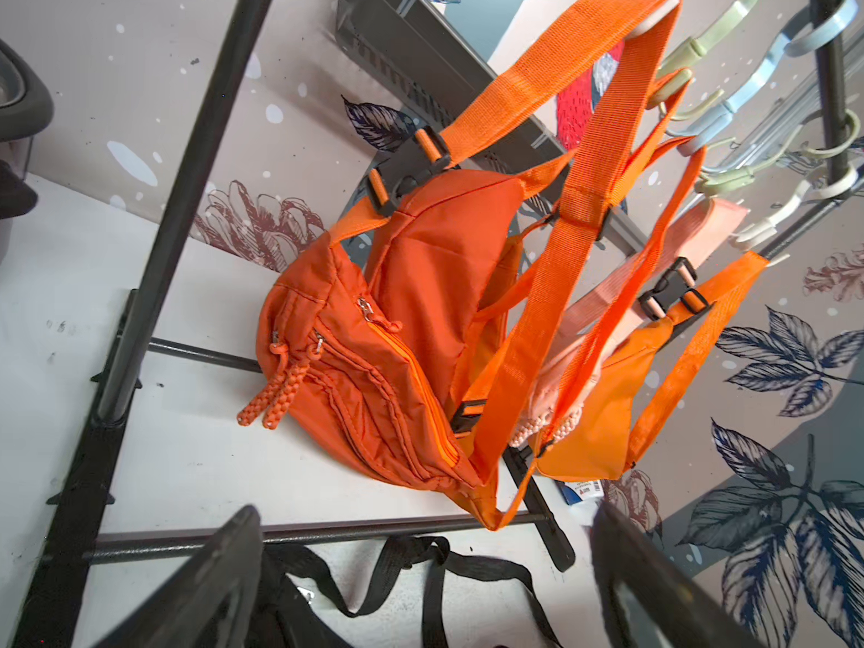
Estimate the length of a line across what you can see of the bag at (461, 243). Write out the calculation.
True size: about 39.4 cm
Edge pixels: (362, 472), (560, 16)
Size in pixels = sqrt((560 - 362)^2 + (472 - 16)^2) = 497 px
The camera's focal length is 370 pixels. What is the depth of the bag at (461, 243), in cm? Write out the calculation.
Distance from the camera = focal length * true size / size in pixels = 370 * 39.4 / 497 = 29.3 cm
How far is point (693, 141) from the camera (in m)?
0.32
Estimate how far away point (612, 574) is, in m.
0.08
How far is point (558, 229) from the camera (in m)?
0.30
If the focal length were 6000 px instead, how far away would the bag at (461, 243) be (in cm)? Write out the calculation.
Distance from the camera = focal length * true size / size in pixels = 6000 * 39.4 / 497 = 475.7 cm
